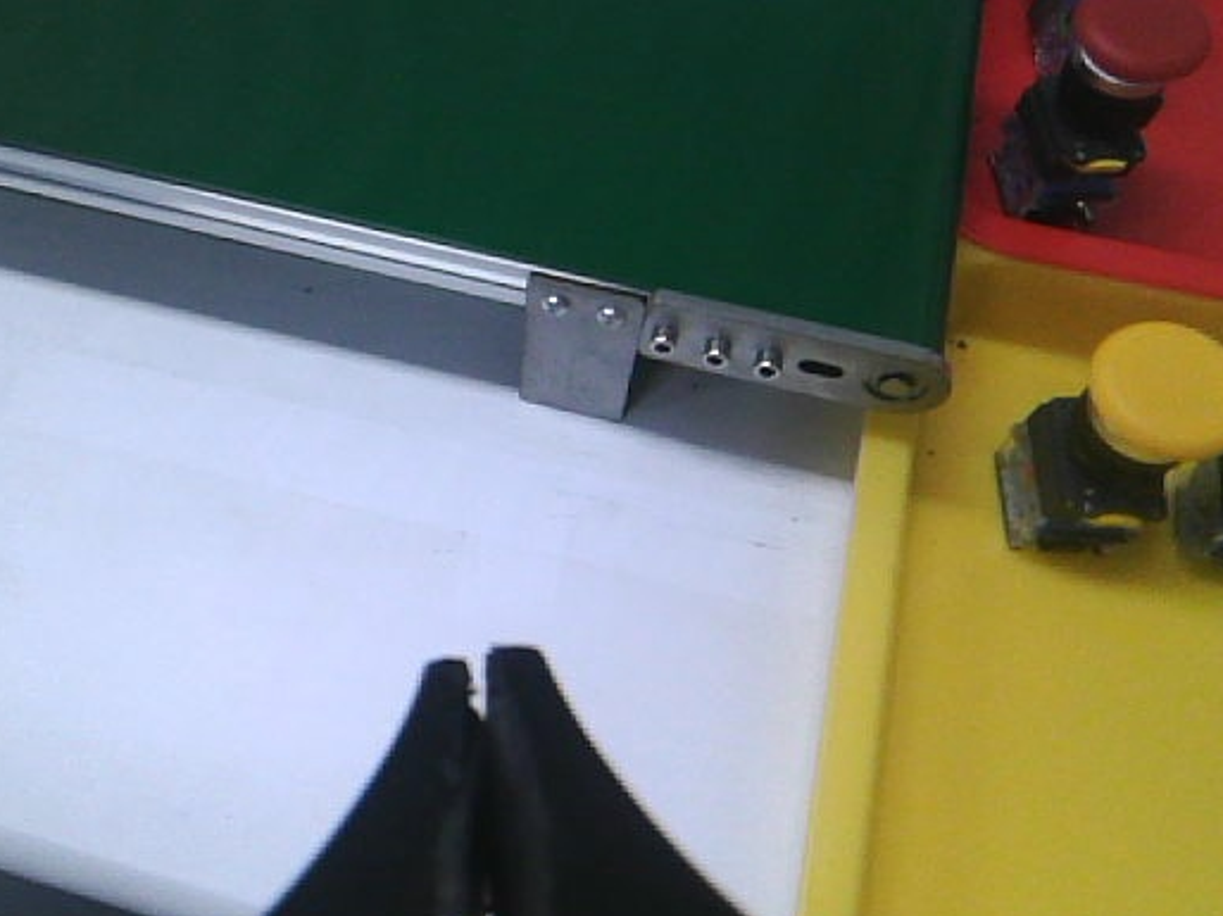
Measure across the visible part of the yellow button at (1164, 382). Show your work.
Actual size ~ 3.7 cm
Edge pixels: (1164, 322), (1164, 462)
Size in the image = 462 - 322 = 140 px
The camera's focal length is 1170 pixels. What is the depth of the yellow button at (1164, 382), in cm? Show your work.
Depth = focal length * actual size / size in the image = 1170 * 3.7 / 140 = 30.9 cm
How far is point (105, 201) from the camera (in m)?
0.344
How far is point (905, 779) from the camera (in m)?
0.321
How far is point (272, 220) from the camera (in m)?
0.331
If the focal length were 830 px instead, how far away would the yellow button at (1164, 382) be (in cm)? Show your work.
Depth = focal length * actual size / size in the image = 830 * 3.7 / 140 = 21.9 cm
